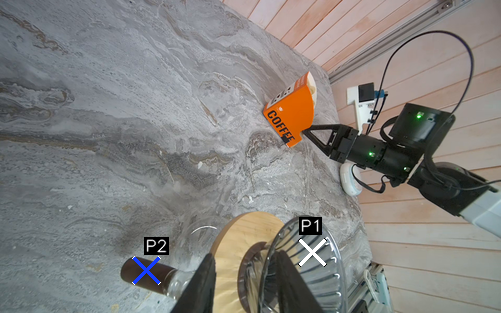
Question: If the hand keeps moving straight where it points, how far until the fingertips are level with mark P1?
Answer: 5.6 cm.

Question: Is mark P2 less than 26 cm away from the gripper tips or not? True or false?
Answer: True.

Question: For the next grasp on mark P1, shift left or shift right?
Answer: Right.

